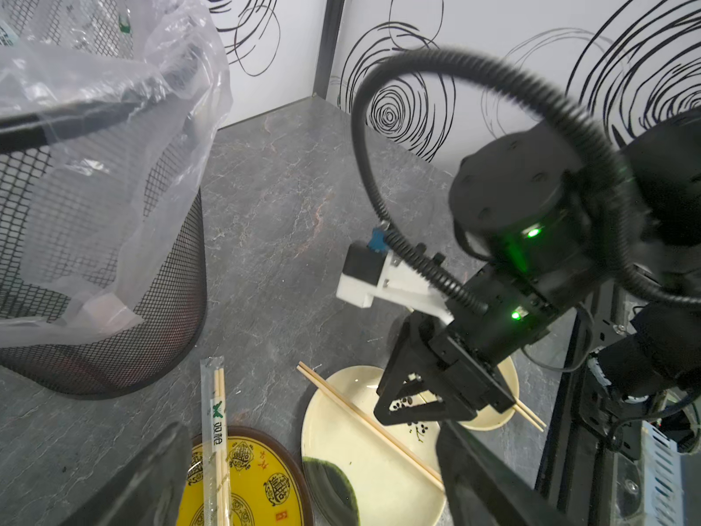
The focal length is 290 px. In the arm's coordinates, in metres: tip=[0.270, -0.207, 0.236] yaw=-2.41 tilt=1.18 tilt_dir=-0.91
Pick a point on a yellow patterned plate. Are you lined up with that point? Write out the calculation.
Yellow patterned plate: at (272, 501)
Spot straight below the gripper: (268, 497)
Error right in the picture ≈ 0.004 m
Error up in the picture ≈ -0.002 m
Picture right, in the arm's axes = (cos(yaw), sin(yaw)) = (cos(-2.41), sin(-2.41)) = (-0.744, -0.668)
Picture up, in the arm's axes = (-sin(yaw), cos(yaw)) = (0.668, -0.744)
Move = error right × picture right + error up × picture up = 0.004 × (-0.744, -0.668) + (-0.002) × (0.668, -0.744) = (-0.004, -0.001) m
Target = tip + move = (0.270, -0.207) + (-0.004, -0.001) = (0.266, -0.208) m
Distance to move = √((-0.004)² + (-0.001)²) = 0.004 m
Lined up (within 0.02 m)? 0.004 < 0.02, so yes
